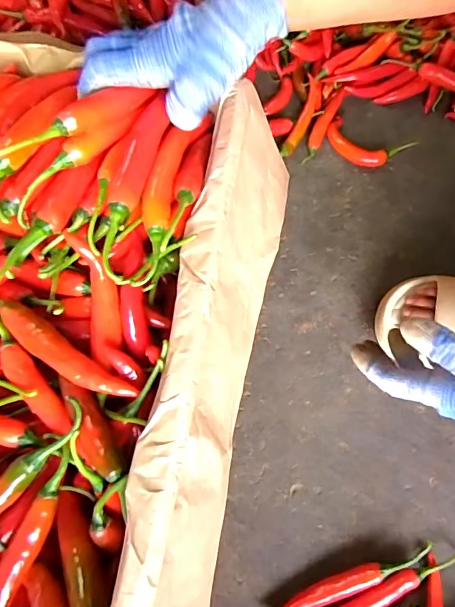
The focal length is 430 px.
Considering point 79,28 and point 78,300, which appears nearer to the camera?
point 78,300

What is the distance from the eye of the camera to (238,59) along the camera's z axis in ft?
0.909

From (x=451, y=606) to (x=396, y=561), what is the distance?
64mm

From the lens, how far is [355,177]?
551 mm

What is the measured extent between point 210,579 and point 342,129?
53.4 cm

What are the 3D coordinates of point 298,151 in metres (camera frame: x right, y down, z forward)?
(0.099, -0.203, 0.570)

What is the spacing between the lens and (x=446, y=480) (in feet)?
1.365

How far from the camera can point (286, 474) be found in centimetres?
43.7

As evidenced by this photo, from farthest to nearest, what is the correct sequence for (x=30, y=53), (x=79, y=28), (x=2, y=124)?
1. (x=79, y=28)
2. (x=30, y=53)
3. (x=2, y=124)

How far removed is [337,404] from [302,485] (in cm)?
9.0

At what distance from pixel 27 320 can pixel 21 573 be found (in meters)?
0.150

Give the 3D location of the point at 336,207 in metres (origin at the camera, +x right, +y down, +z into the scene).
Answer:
(0.143, -0.123, 0.540)

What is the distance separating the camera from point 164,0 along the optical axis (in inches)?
21.63

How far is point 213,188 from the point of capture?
0.312 metres

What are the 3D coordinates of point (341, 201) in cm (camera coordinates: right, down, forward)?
(15.0, -13.1, 54.1)

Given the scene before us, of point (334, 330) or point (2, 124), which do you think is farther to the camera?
point (334, 330)

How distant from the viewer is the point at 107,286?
0.312 meters

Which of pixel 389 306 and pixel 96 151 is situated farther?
pixel 389 306

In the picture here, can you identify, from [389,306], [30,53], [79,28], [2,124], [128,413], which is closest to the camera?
[128,413]

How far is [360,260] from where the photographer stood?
0.506m

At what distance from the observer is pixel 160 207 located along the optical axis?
12.25 inches

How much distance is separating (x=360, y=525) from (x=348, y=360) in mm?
166

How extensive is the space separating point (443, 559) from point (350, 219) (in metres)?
0.382
